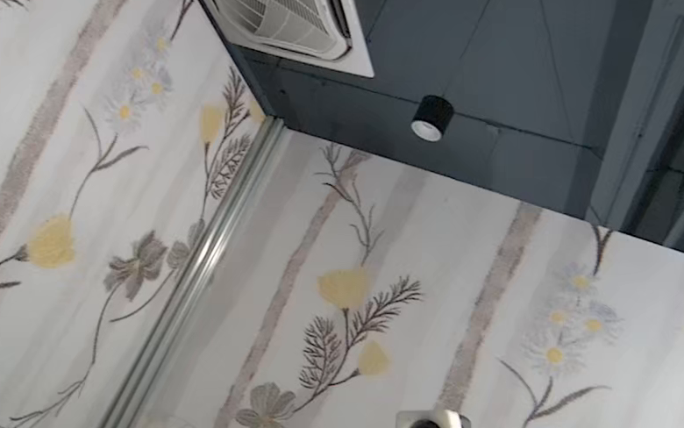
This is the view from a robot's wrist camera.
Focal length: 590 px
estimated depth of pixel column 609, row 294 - 827 millimetres
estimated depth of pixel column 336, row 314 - 890 millimetres
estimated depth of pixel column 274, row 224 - 976 millimetres
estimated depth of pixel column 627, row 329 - 806 millimetres
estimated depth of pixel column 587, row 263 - 849 millimetres
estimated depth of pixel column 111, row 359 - 856 millimetres
